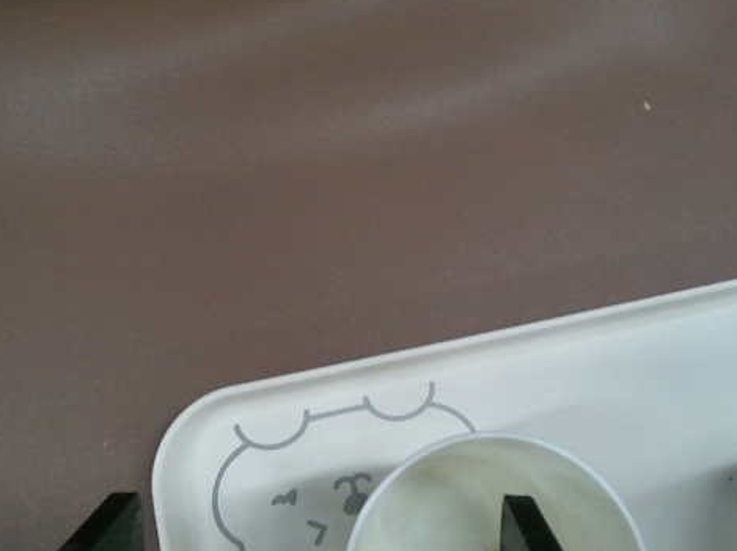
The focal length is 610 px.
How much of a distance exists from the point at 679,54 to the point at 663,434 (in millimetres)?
181

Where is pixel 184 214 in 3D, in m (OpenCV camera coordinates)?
(-0.076, -0.025, 0.251)

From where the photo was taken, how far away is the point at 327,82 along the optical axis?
27.4 cm

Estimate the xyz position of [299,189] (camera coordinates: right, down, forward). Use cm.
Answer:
(-2.9, -3.6, 25.9)

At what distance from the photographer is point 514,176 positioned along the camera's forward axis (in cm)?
27.0

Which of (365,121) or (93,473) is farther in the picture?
(365,121)

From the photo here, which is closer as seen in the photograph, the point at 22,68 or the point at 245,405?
the point at 245,405

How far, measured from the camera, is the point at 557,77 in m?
0.286

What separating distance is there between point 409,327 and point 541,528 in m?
0.124

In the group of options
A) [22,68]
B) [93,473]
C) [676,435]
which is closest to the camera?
[93,473]

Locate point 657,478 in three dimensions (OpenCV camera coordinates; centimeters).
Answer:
(11.4, 8.0, 23.7)

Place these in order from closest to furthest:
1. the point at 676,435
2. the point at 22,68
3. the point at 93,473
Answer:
the point at 93,473
the point at 676,435
the point at 22,68

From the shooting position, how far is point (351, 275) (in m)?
0.251

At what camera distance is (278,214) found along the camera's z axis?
25.5 centimetres

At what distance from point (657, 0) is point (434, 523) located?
0.267 metres

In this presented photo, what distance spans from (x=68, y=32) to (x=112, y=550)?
0.758 feet

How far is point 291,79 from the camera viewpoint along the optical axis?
27.3 centimetres

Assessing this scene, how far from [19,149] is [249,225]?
101 mm

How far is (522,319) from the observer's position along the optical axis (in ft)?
0.827

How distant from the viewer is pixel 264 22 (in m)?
0.280

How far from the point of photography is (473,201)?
0.869 ft

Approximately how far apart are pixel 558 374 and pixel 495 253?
56mm
